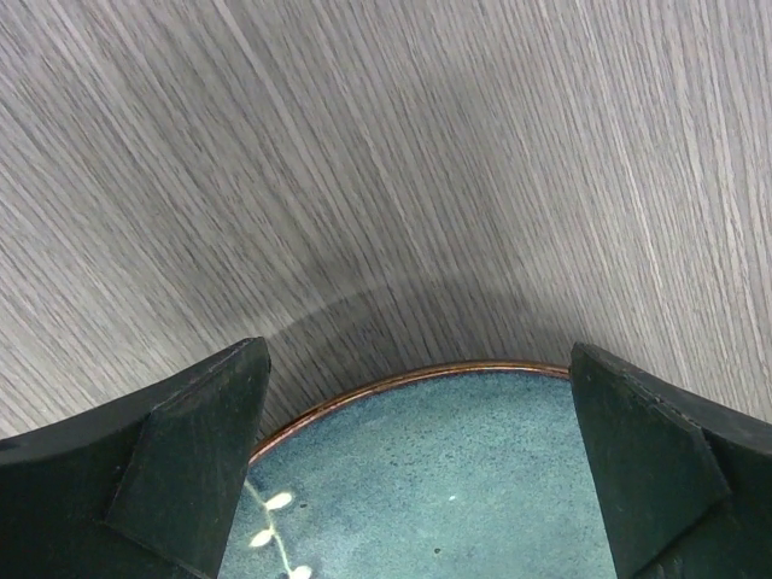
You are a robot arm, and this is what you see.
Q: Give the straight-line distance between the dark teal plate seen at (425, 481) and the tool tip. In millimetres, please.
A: ~61 mm
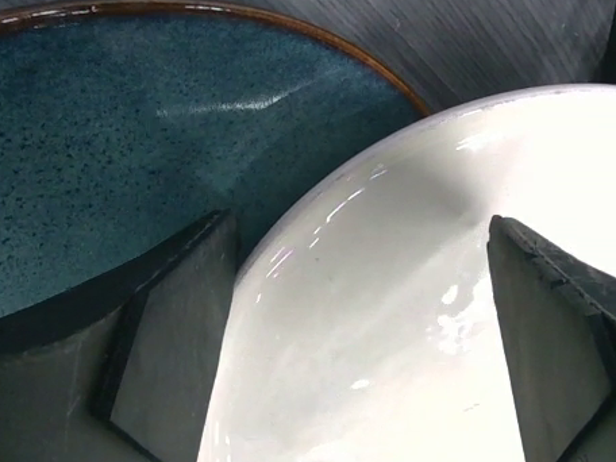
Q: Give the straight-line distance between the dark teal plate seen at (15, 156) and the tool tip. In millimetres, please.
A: ~77 mm
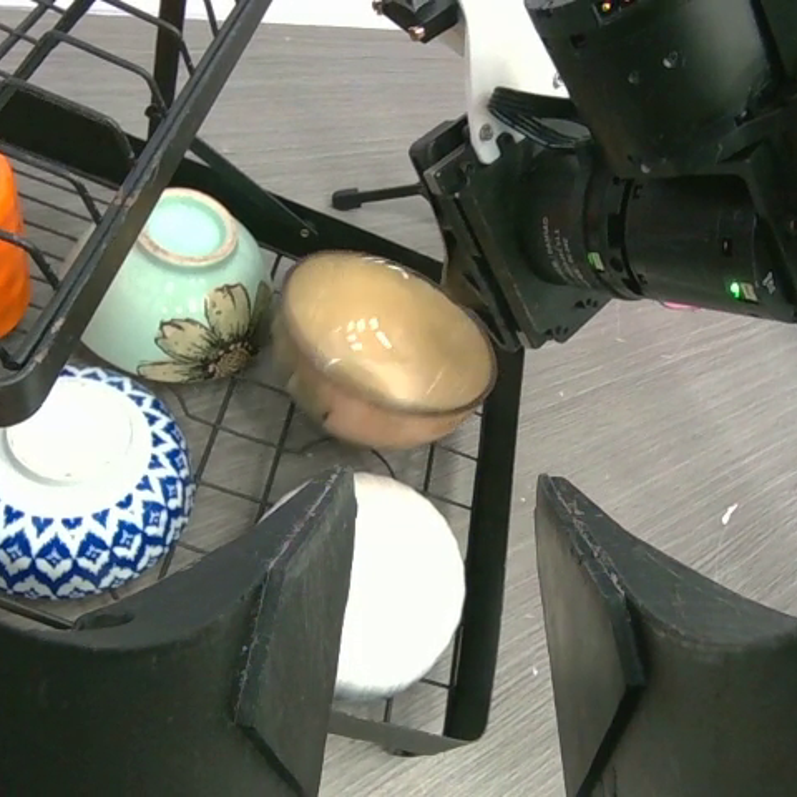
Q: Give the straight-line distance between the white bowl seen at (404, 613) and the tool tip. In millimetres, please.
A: ~196 mm
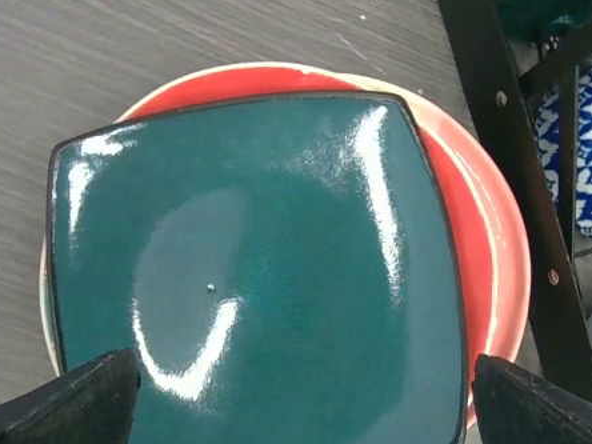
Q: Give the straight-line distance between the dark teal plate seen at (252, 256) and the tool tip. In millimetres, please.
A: ~123 mm
